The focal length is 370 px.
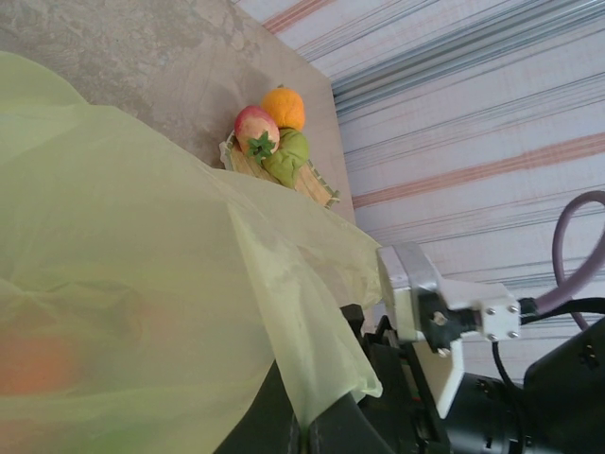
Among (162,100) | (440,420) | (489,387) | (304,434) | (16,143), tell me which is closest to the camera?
(304,434)

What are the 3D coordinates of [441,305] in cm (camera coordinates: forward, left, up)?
(16.6, -6.5, -3.7)

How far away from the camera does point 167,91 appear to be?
1.283ft

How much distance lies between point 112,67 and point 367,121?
0.607 meters

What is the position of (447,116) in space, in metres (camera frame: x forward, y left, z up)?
(0.754, -0.306, 0.222)

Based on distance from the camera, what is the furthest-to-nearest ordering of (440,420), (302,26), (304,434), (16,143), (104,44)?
1. (302,26)
2. (104,44)
3. (16,143)
4. (440,420)
5. (304,434)

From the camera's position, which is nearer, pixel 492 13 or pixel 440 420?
pixel 440 420

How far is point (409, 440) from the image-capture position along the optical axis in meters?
0.165

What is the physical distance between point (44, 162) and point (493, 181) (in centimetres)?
72.4

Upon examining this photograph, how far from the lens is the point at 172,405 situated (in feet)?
0.808

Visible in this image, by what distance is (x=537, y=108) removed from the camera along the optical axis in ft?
2.221

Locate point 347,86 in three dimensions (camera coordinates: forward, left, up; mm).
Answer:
(829, -110, 311)

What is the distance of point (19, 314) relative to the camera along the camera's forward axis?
22.7 centimetres

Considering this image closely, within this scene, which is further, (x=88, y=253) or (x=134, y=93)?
(x=134, y=93)

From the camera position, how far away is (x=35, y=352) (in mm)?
224

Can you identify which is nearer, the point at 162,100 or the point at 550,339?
the point at 162,100

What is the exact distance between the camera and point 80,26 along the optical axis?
12.48 inches

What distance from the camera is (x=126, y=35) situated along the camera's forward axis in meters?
0.358

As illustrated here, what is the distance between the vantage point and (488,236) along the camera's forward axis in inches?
28.30

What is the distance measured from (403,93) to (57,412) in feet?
2.615

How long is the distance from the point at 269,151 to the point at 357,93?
475 millimetres

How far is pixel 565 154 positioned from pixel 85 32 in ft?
2.459

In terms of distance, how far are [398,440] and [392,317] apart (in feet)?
0.180
